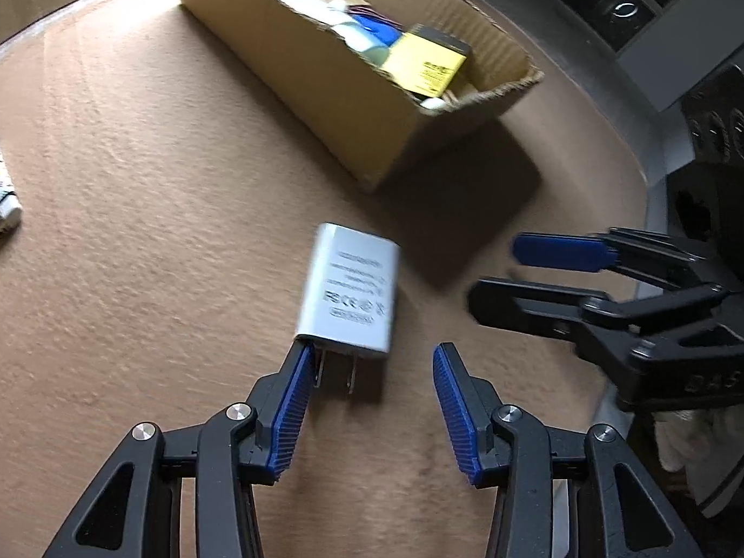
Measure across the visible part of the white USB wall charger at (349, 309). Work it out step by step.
True size ≈ 3.5 cm
Edge pixels: (302, 301), (393, 318)
Size in the image = sqrt((393 - 302)^2 + (318 - 301)^2) = 93 px
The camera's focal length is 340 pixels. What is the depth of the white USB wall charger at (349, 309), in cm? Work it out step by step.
Distance from the camera = focal length * true size / size in the image = 340 * 3.5 / 93 = 12.8 cm
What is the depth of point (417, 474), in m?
0.135
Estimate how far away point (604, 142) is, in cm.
36.3
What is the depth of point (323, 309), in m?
0.119
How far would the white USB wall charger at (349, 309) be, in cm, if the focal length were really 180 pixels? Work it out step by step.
Distance from the camera = focal length * true size / size in the image = 180 * 3.5 / 93 = 6.8 cm
